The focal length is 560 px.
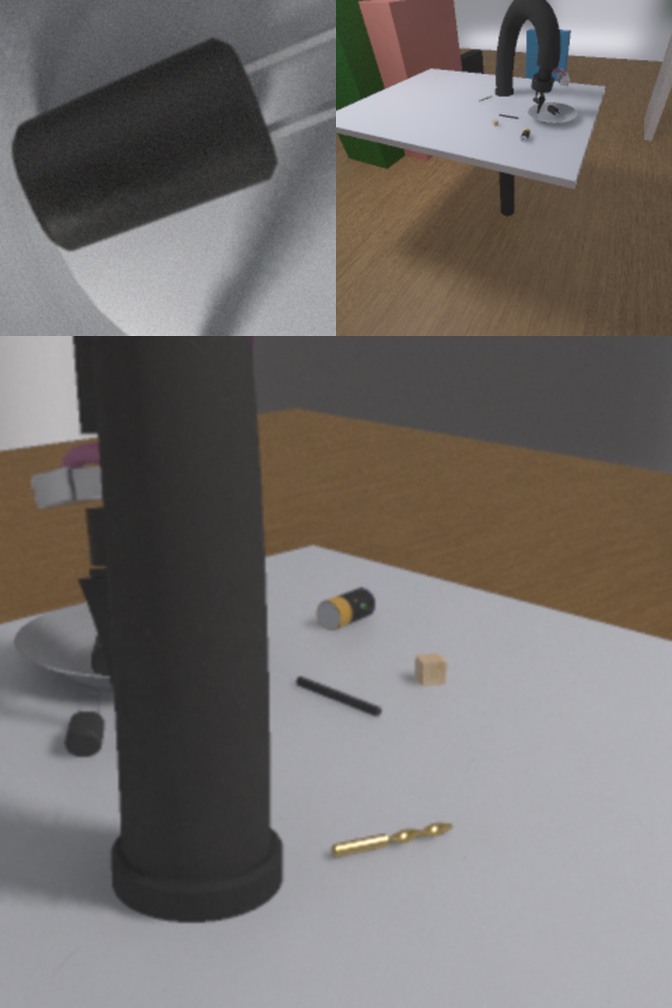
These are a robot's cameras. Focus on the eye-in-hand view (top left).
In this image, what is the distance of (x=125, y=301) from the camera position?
133 mm

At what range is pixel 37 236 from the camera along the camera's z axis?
0.417ft

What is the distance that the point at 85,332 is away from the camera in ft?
0.434

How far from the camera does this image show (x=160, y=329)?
0.135 m

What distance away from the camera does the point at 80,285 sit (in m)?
0.132
